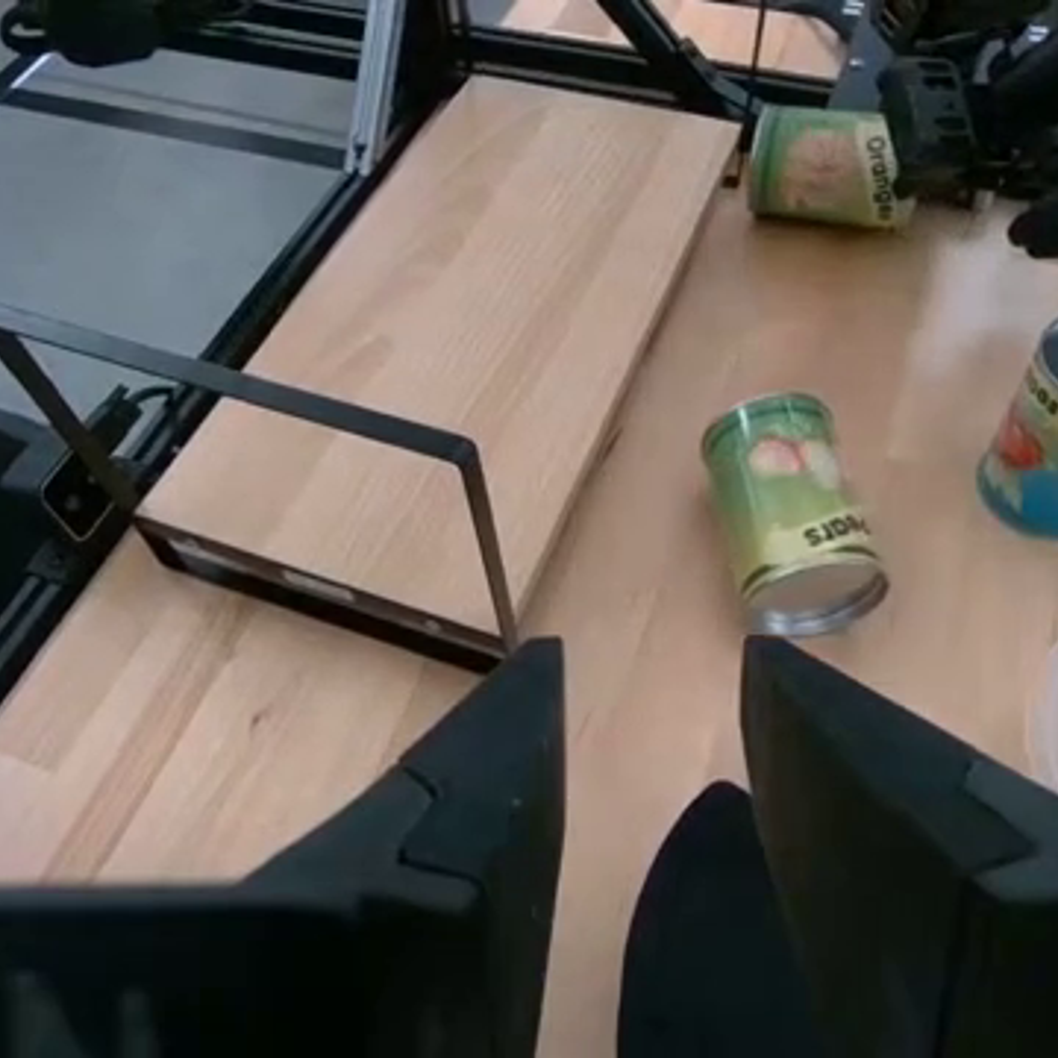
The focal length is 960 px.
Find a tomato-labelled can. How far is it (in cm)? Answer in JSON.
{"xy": [806, 568], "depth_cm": 41.1}
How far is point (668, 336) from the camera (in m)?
0.58
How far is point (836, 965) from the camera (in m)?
0.08
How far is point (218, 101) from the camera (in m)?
2.14
